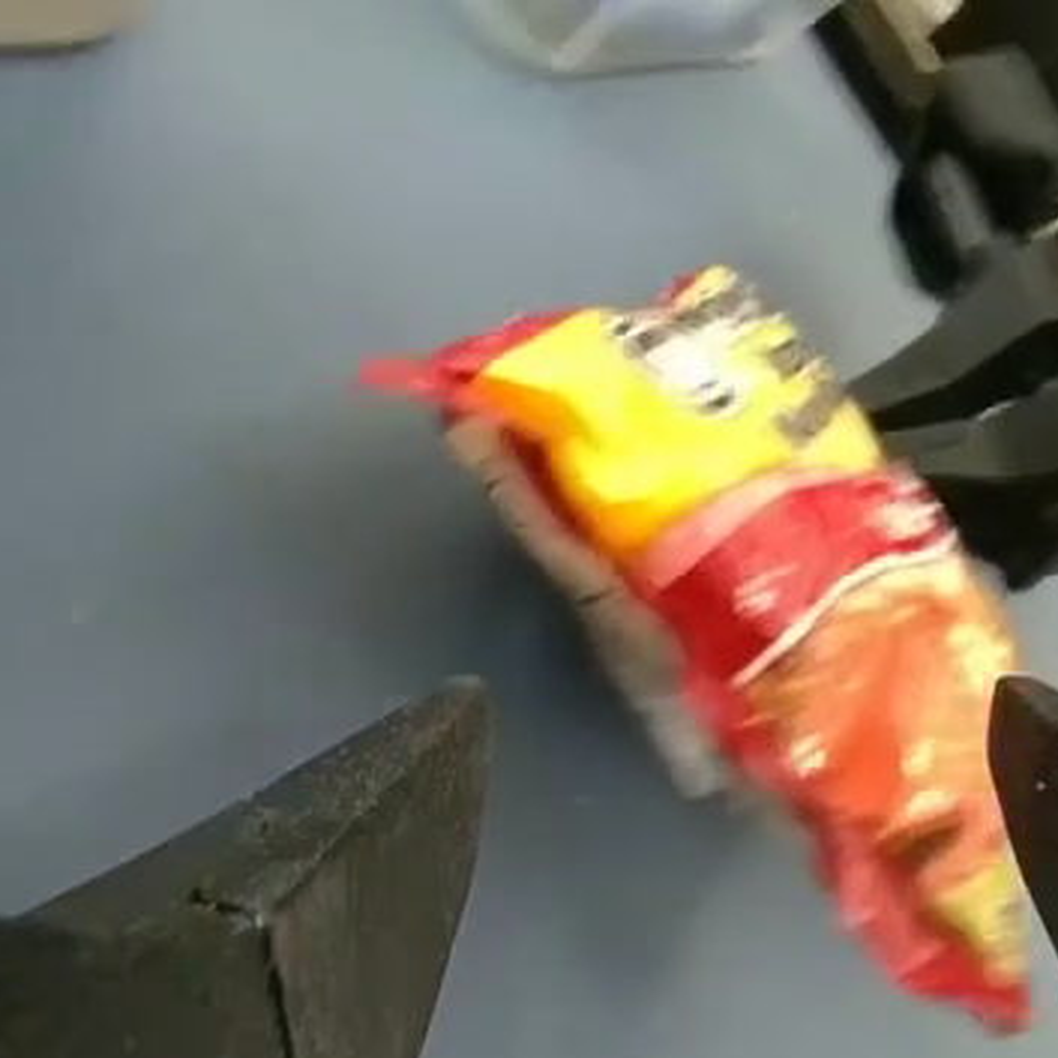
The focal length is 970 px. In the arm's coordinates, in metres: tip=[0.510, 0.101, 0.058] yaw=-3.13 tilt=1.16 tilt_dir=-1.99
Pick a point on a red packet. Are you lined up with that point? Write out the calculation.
Red packet: at (735, 585)
Spot straight below the gripper: (463, 841)
Offset right in the image ≈ 0.003 m
Offset up in the image ≈ 0.021 m
Image right, in the arm's axes = (cos(yaw), sin(yaw)) = (cos(-3.13), sin(-3.13)) = (-1.000, -0.012)
Image up, in the arm's axes = (-sin(yaw), cos(yaw)) = (0.012, -1.000)
Move = offset right × image right + offset up × image up = 0.003 × (-1.000, -0.012) + 0.021 × (0.012, -1.000) = (-0.003, -0.021) m
Goal = tip + move = (0.510, 0.101) + (-0.003, -0.021) = (0.507, 0.080) m
Distance to move = √((-0.003)² + (-0.021)²) = 0.021 m
Lined up (within 0.02 m)? 0.021 ≥ 0.02, so no
